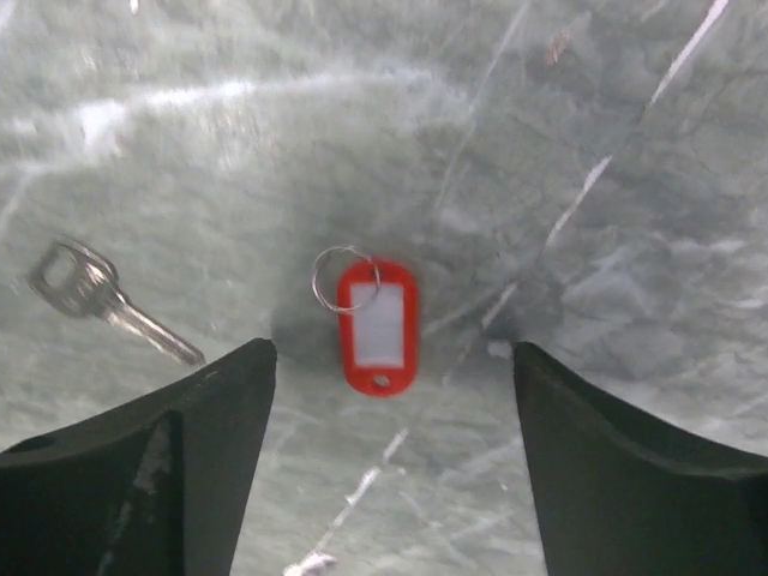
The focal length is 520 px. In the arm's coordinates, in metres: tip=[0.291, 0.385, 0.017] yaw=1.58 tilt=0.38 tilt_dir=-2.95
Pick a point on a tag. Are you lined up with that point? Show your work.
Tag: pixel (378, 329)
Going straight down, the gripper lands at: (393, 341)
Error right in the picture: about -0.005 m
Error up in the picture: about 0.004 m
Picture right, in the arm's axes = (cos(yaw), sin(yaw)) = (cos(1.58), sin(1.58)) = (-0.009, 1.000)
Picture up, in the arm's axes = (-sin(yaw), cos(yaw)) = (-1.000, -0.009)
Move = error right * picture right + error up * picture up = -0.005 * (-0.009, 1.000) + 0.004 * (-1.000, -0.009) = (-0.004, -0.005) m
New position = tip + move = (0.291, 0.385) + (-0.004, -0.005) = (0.287, 0.380) m
Length of the move = sqrt((-0.004)^2 + (-0.005)^2) = 0.006 m
Lined up (within 0.02 m)? 0.006 < 0.02, so yes
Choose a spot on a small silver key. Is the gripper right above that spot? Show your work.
Small silver key: pixel (85, 294)
Going straight down, the gripper lands at: (393, 341)
Error right in the picture: about -0.090 m
Error up in the picture: about 0.013 m
Picture right, in the arm's axes = (cos(yaw), sin(yaw)) = (cos(1.58), sin(1.58)) = (-0.009, 1.000)
Picture up, in the arm's axes = (-sin(yaw), cos(yaw)) = (-1.000, -0.009)
Move = error right * picture right + error up * picture up = -0.090 * (-0.009, 1.000) + 0.013 * (-1.000, -0.009) = (-0.012, -0.090) m
New position = tip + move = (0.291, 0.385) + (-0.012, -0.090) = (0.279, 0.295) m
Length of the move = sqrt((-0.012)^2 + (-0.090)^2) = 0.091 m
Lined up (within 0.02 m)? 0.091 >= 0.02, so no
